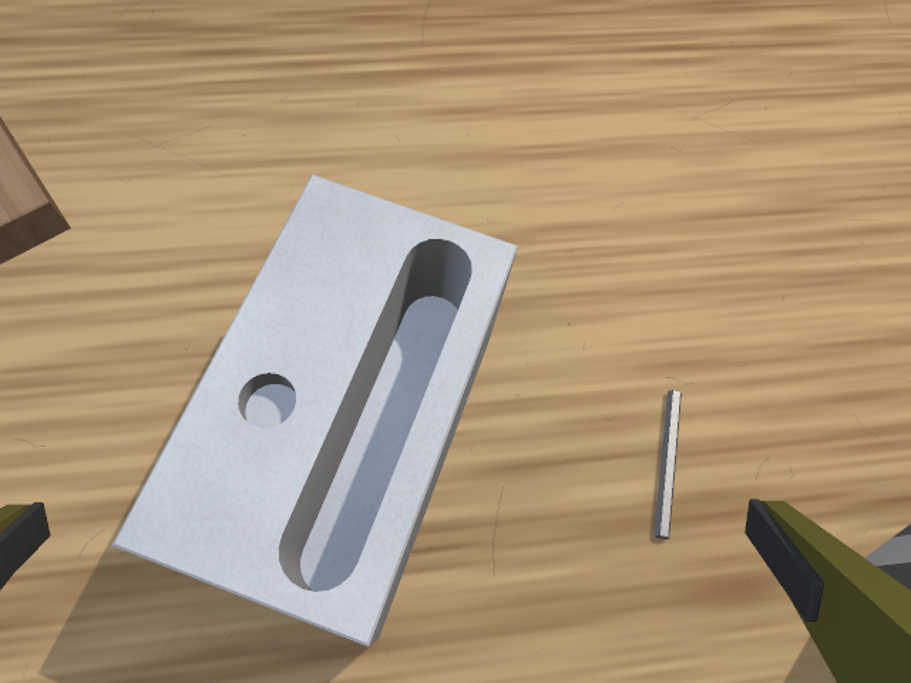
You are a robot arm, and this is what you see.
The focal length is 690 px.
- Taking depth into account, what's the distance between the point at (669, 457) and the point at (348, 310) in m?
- Approx. 0.106 m
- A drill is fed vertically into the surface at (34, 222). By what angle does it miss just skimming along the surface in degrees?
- Approx. 0 deg
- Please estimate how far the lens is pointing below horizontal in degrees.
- Approx. 68 deg
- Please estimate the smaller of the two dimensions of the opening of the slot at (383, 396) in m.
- Approx. 0.015 m
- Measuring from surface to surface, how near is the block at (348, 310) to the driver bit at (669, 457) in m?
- Approx. 0.056 m
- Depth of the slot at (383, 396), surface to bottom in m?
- Approx. 0.030 m
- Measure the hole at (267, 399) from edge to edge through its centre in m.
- Approx. 0.012 m
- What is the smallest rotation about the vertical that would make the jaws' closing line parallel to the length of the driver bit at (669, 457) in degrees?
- Approx. 78 deg
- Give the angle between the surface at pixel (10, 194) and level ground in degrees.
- Approx. 0 deg
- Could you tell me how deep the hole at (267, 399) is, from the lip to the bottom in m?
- Approx. 0.007 m
